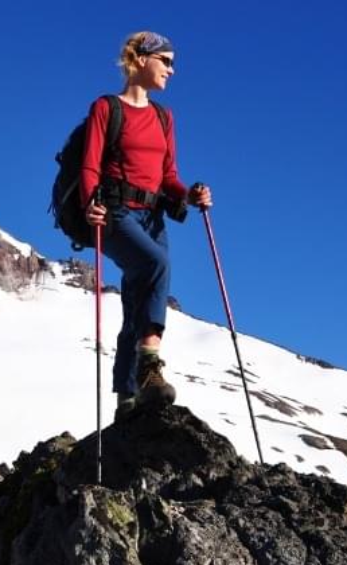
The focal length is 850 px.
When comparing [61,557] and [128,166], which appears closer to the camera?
[61,557]

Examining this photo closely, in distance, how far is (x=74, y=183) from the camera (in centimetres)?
815

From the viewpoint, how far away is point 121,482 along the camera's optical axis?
7.00 m

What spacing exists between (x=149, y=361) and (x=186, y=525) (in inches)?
99.3

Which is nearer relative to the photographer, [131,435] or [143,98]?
[131,435]

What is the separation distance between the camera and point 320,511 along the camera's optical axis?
6.53 m

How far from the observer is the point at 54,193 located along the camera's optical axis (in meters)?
8.50

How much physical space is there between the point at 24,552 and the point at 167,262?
3.21 m

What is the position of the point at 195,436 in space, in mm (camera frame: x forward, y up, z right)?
(7061, -1259, 182)

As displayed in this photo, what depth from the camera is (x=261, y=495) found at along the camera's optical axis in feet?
21.6

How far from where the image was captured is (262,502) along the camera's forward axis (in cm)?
647

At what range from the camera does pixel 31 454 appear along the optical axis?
9.13 meters

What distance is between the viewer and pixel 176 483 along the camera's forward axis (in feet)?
22.2

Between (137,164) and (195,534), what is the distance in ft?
12.9

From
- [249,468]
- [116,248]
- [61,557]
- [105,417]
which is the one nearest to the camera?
[61,557]

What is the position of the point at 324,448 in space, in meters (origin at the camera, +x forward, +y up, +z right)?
(70.09, -13.50, 12.33)

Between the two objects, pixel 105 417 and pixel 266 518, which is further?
pixel 105 417

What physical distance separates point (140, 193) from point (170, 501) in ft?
10.8

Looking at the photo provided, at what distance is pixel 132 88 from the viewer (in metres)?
8.71

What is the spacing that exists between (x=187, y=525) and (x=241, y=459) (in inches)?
55.3

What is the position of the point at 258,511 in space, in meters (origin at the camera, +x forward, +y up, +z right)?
(6.26, -1.66, 0.62)

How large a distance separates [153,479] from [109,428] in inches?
42.5

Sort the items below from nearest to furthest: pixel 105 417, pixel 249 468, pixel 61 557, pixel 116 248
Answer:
1. pixel 61 557
2. pixel 249 468
3. pixel 116 248
4. pixel 105 417
